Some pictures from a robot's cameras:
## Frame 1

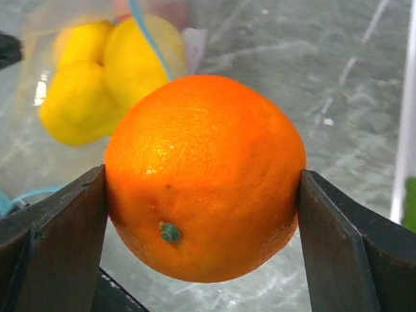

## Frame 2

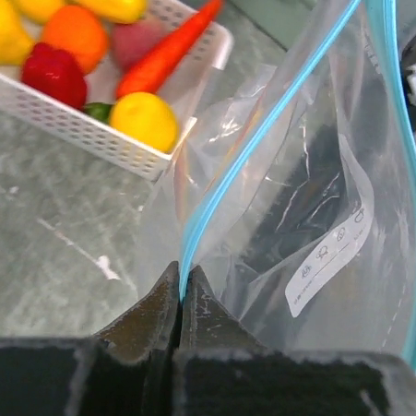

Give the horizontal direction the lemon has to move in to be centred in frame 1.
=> Right
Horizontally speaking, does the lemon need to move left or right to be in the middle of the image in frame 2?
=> Right
